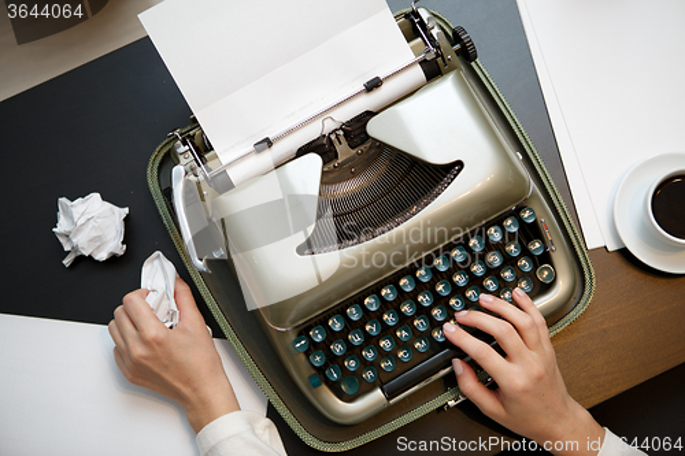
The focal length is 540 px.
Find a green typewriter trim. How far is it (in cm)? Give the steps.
Pixel: (447, 393)
Opposite edges: (221, 327), (570, 221)
Apparent size = sqrt((570 - 221)^2 + (327 - 221)^2) = 365 px
Physical size ≈ 35.2 cm
Distance from the camera = focal length * physical size / apparent size = 540 * 35.2 / 365 = 52.1 cm
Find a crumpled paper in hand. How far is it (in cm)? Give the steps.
Pixel: (160, 288)
Opposite edges: (152, 254), (169, 327)
Apparent size = sqrt((169 - 152)^2 + (327 - 254)^2) = 75 px
Physical size ≈ 7.4 cm
Distance from the camera = focal length * physical size / apparent size = 540 * 7.4 / 75 = 53.3 cm
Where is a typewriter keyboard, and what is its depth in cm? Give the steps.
Pixel: (421, 308)
Opposite edges: (311, 380), (544, 234)
Apparent size = sqrt((544 - 311)^2 + (380 - 234)^2) = 275 px
Physical size ≈ 26.1 cm
Distance from the camera = focal length * physical size / apparent size = 540 * 26.1 / 275 = 51.3 cm
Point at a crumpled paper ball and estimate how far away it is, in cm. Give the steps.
Pixel: (89, 228)
Opposite edges: (58, 219), (122, 237)
Apparent size = sqrt((122 - 58)^2 + (237 - 219)^2) = 66 px
Physical size ≈ 6.8 cm
Distance from the camera = focal length * physical size / apparent size = 540 * 6.8 / 66 = 55.6 cm
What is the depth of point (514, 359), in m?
0.488
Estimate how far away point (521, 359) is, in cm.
48.7
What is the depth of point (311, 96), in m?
0.465
